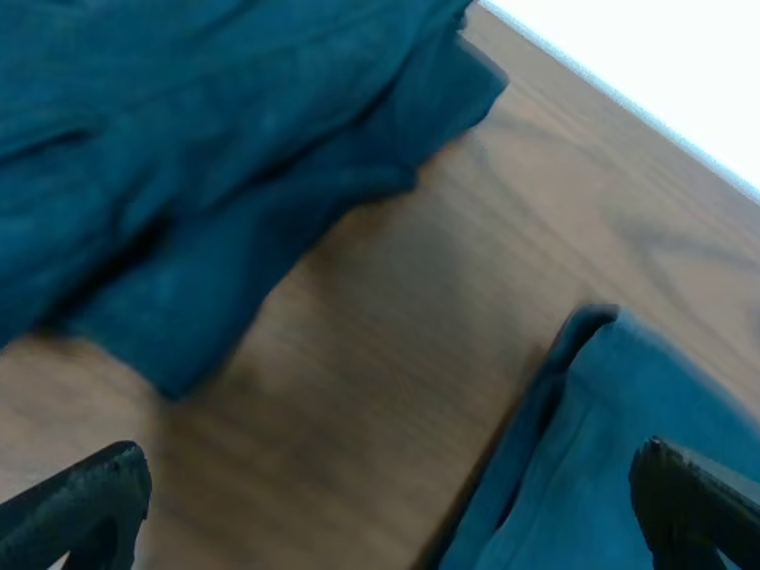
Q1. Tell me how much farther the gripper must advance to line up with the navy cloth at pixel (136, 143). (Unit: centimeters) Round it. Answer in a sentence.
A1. Along the gripper's pointing direction, the navy cloth at pixel (136, 143) lies ahead of the fingertips by 5 centimeters.

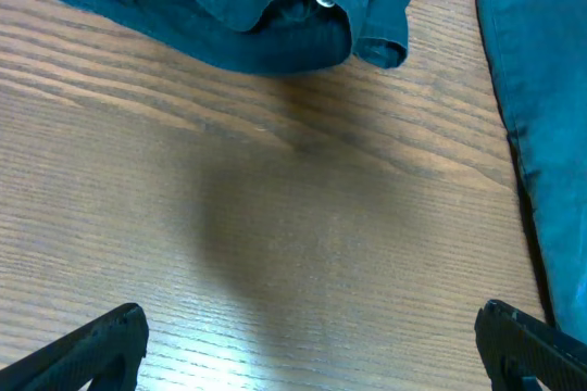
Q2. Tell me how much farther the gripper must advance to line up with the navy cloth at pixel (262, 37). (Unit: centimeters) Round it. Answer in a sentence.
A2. Along the gripper's pointing direction, the navy cloth at pixel (262, 37) lies ahead of the fingertips by 17 centimeters.

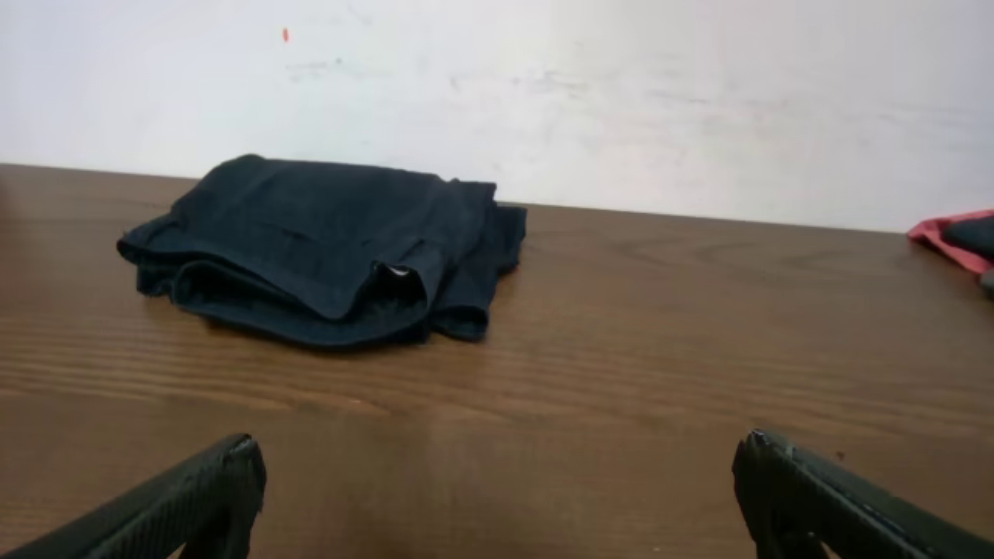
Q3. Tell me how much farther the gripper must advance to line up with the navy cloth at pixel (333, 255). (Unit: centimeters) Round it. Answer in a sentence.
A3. Along the gripper's pointing direction, the navy cloth at pixel (333, 255) lies ahead of the fingertips by 31 centimeters.

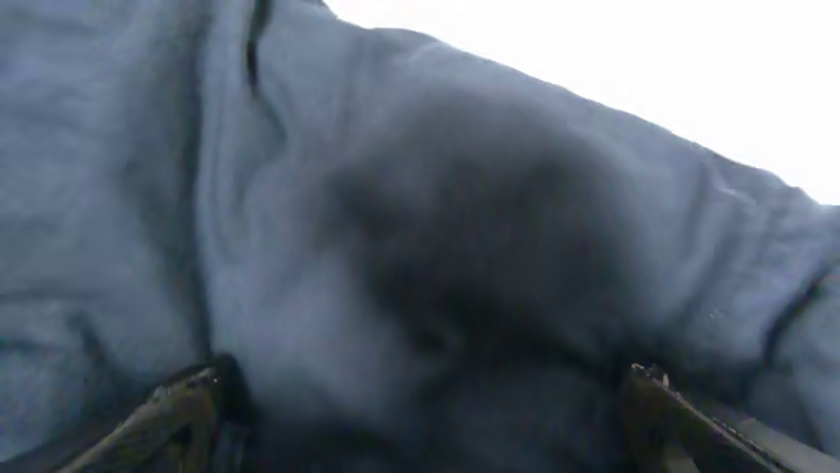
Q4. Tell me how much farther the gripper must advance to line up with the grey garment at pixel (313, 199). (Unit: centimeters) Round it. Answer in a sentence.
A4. Along the gripper's pointing direction, the grey garment at pixel (313, 199) lies ahead of the fingertips by 2 centimeters.

